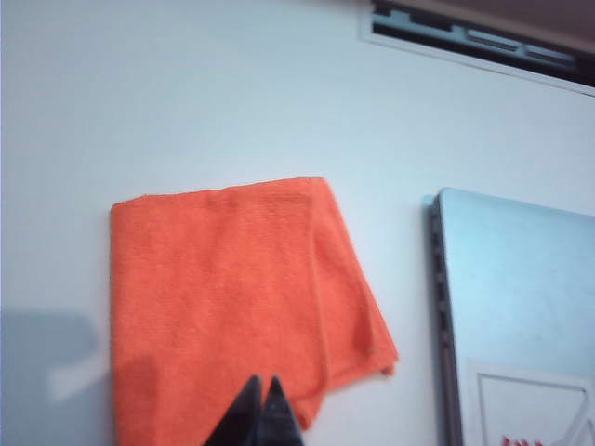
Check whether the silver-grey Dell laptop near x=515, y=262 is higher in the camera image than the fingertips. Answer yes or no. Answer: Yes.
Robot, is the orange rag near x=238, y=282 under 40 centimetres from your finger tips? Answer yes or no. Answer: yes
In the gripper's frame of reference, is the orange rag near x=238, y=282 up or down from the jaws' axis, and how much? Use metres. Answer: The gripper should go 0.085 metres down.
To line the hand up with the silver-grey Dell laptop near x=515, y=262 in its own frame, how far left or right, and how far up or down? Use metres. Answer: Move 0.163 metres right and 0.098 metres down.
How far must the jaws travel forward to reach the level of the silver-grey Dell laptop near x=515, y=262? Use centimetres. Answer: 19.9 centimetres or so.
